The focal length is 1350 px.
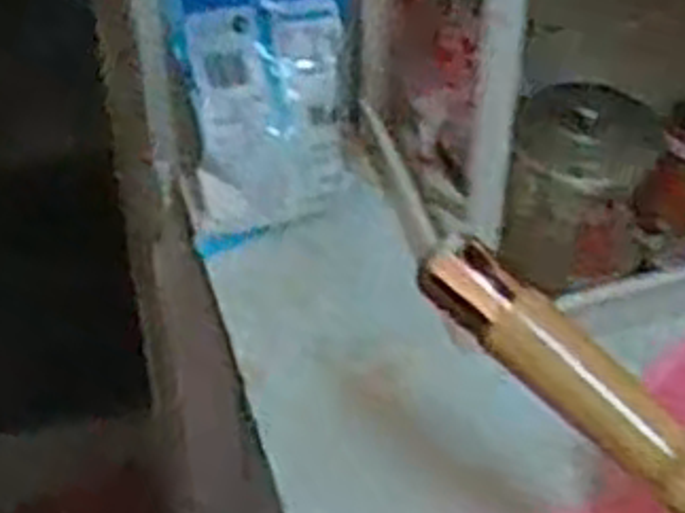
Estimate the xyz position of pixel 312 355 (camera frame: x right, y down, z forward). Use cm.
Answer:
(-1.7, 5.5, 74.9)

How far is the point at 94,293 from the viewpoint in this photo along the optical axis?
2208 millimetres

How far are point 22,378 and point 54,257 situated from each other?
0.205m

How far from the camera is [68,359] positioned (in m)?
2.196

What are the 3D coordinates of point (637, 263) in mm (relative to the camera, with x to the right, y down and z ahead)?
(157, 4, 730)

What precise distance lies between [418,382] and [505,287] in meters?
0.216

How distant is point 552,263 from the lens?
0.721 metres

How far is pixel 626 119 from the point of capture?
0.706 m

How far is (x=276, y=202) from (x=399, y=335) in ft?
0.363

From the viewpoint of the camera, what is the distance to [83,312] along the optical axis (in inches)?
87.31

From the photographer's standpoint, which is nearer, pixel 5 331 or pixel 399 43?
pixel 399 43

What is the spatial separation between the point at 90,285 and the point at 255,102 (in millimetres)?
1492

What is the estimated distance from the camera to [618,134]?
0.706 m

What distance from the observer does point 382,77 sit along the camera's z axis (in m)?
0.794

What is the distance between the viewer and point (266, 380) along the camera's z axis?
73.3cm

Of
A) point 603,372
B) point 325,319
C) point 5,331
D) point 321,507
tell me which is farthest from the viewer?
point 5,331

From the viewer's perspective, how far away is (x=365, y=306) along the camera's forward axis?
2.534 feet

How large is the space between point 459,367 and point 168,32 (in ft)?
0.823

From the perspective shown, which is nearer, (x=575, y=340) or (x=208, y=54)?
(x=575, y=340)

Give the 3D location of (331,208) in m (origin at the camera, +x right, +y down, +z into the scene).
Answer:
(-0.006, -0.028, 0.804)

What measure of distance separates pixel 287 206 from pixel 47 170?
1494mm

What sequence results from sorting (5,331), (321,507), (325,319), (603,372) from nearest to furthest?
1. (603,372)
2. (321,507)
3. (325,319)
4. (5,331)

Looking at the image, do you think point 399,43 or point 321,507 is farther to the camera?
point 399,43
